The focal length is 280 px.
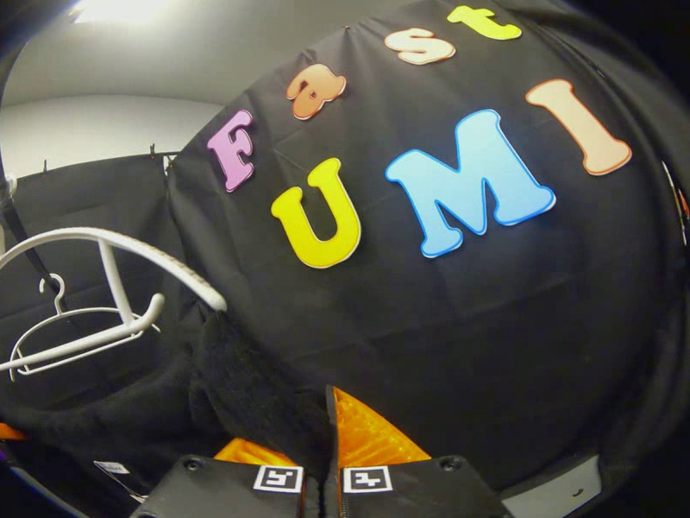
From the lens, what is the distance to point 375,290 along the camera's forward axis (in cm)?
71.4

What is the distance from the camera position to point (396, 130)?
0.663 metres

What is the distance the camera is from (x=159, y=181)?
1134 millimetres

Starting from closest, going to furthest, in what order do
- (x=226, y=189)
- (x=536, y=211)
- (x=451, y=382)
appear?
1. (x=536, y=211)
2. (x=451, y=382)
3. (x=226, y=189)

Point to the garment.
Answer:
(235, 386)

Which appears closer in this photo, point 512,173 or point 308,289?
point 512,173

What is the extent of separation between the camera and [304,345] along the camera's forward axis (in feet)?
2.711

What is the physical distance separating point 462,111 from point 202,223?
3.592 ft

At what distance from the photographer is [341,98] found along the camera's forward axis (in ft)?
2.441

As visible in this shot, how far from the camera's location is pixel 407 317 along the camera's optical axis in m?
0.670

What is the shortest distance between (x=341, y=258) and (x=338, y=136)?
0.414 m

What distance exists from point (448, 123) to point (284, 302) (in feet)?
2.525

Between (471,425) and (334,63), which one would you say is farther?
(334,63)

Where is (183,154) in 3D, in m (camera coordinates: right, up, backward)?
(-0.795, 0.613, -1.125)

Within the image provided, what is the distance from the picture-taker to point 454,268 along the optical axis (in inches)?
23.92

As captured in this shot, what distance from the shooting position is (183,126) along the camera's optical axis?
231.1 cm

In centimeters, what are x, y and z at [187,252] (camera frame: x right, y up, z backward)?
(-72.8, 4.2, -113.8)

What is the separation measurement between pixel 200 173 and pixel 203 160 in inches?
2.76
